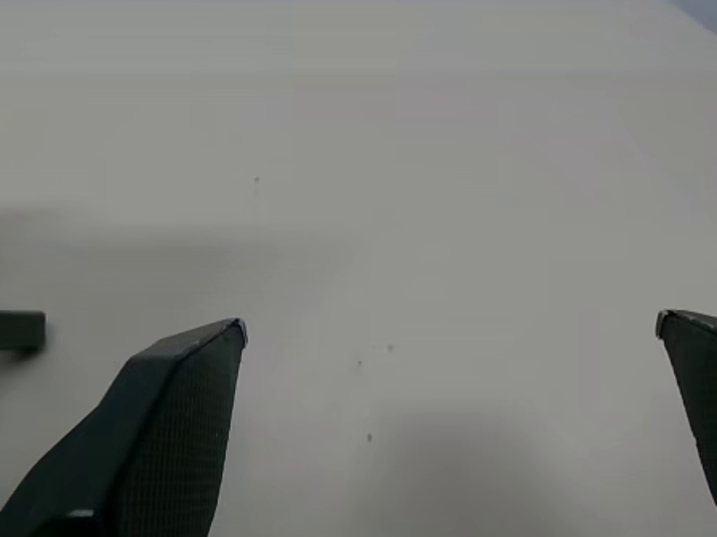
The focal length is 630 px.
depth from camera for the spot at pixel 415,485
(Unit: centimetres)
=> 14.3 cm
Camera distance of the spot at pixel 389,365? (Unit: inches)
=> 7.1 in
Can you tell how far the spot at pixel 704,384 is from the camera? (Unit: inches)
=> 3.4 in
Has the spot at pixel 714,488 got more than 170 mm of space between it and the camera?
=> nope
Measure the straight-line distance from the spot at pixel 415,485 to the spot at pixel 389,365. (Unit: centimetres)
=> 4.3 cm
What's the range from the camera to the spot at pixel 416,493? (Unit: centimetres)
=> 14.1 cm
